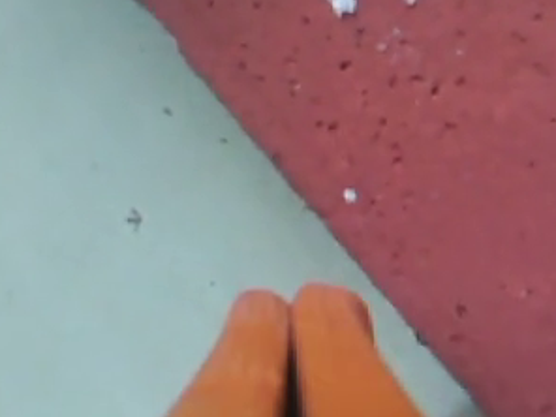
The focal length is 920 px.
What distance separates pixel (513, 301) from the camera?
About 155mm from the camera.
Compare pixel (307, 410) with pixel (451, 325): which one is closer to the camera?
Pixel (307, 410) is the nearer one.
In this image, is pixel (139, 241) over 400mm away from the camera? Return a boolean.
false
